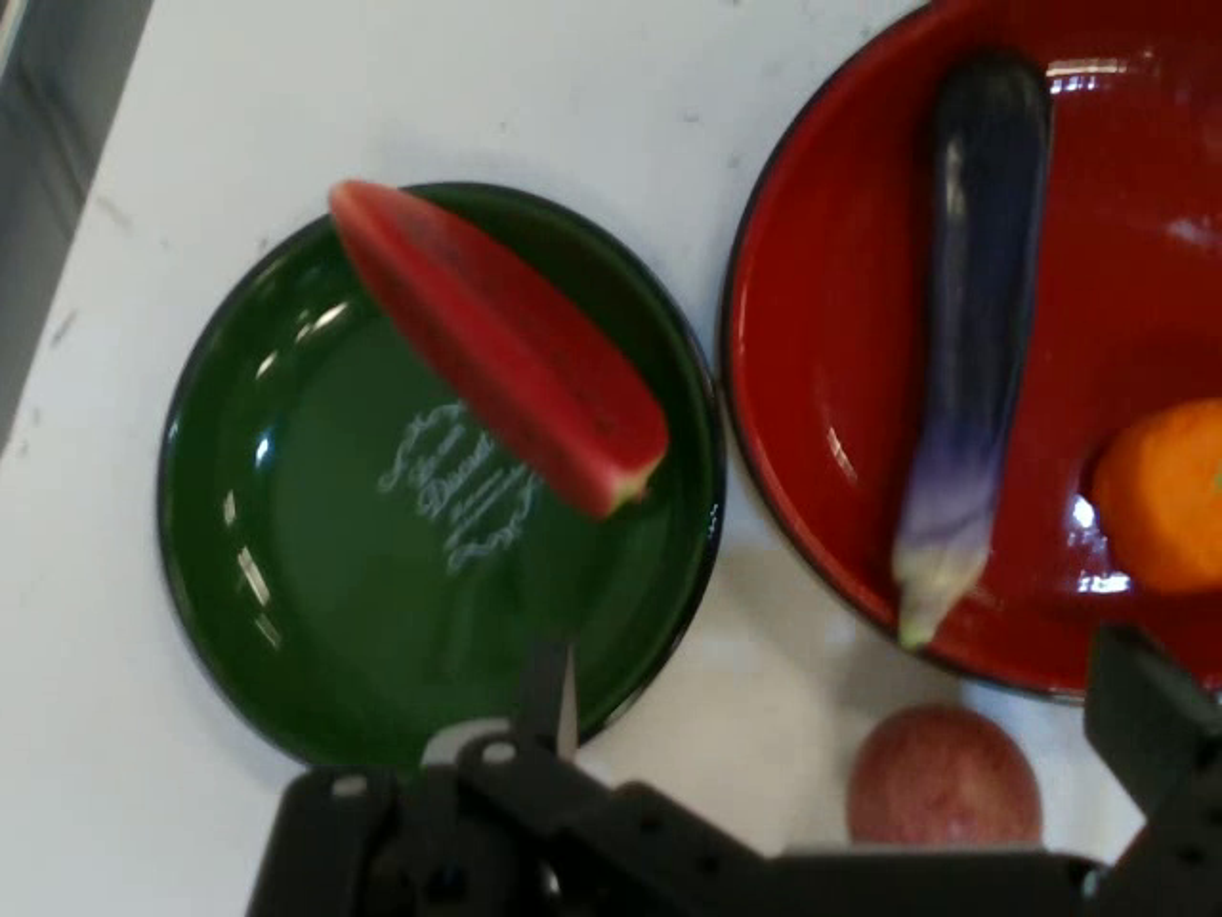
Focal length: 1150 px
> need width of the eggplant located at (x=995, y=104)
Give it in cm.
3.0 cm
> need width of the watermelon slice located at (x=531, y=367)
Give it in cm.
5.2 cm
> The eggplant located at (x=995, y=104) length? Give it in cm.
19.0 cm
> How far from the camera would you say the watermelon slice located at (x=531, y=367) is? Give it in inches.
14.8 in
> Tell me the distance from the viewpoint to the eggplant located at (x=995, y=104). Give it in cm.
38.7 cm
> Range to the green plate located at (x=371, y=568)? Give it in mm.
461 mm
